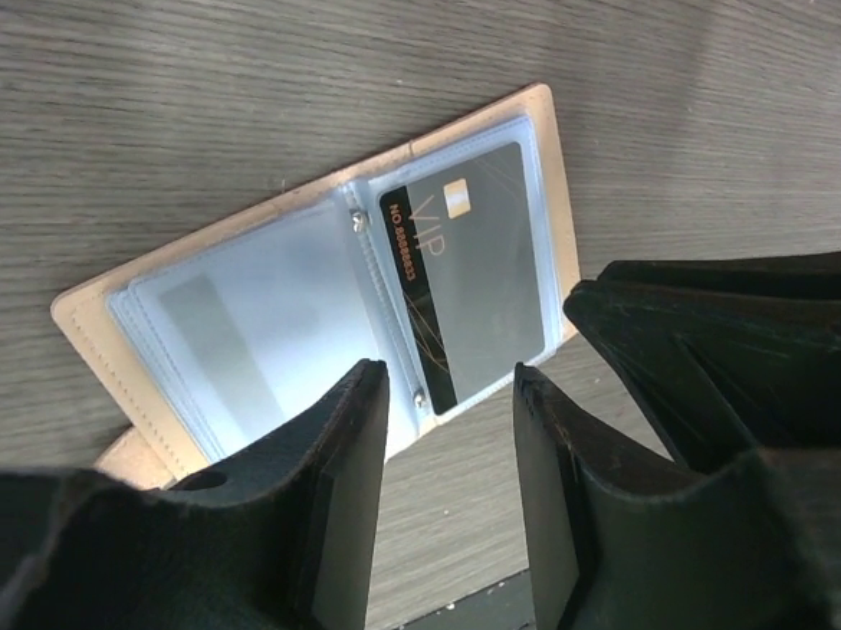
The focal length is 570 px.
Query: Please determine whether the dark grey VIP credit card @ (475, 271) is within 120 mm of the gripper's fingertips in straight-line distance. (yes/no)
Result: Yes.
Query: which direction should the gripper slide sideways so it gets farther from the card holder @ (86, 321)?
Result: Right.
